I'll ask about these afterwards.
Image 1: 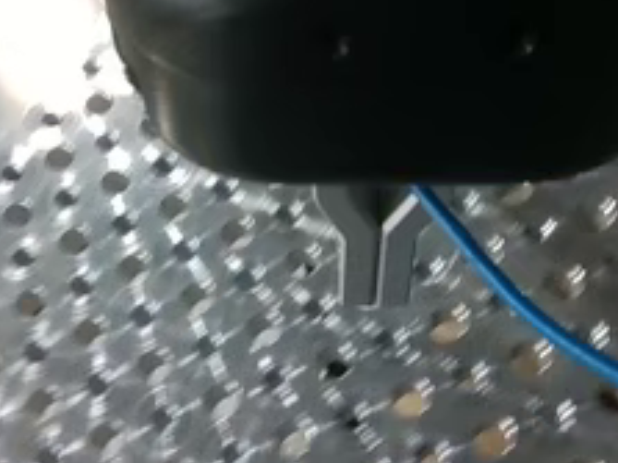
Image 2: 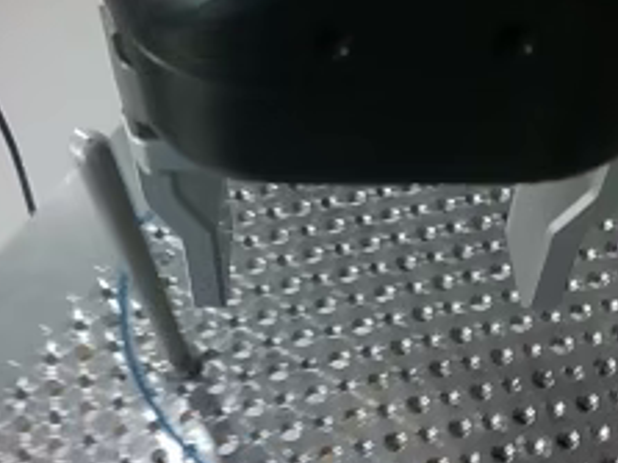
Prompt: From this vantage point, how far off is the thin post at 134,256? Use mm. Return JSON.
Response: {"estimate_mm": 293}

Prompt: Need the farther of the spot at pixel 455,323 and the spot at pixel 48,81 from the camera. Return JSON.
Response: {"estimate": "spot at pixel 48,81"}

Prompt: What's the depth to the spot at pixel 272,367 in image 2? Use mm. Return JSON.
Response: {"estimate_mm": 378}

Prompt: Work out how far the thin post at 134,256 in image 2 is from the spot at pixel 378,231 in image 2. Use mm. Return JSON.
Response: {"estimate_mm": 155}

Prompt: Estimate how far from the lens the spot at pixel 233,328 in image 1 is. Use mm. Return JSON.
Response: {"estimate_mm": 209}

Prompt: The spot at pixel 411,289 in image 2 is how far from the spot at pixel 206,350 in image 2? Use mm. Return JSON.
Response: {"estimate_mm": 101}

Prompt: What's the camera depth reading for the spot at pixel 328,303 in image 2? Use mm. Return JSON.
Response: {"estimate_mm": 395}

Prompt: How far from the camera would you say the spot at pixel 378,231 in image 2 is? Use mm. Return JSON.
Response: {"estimate_mm": 415}

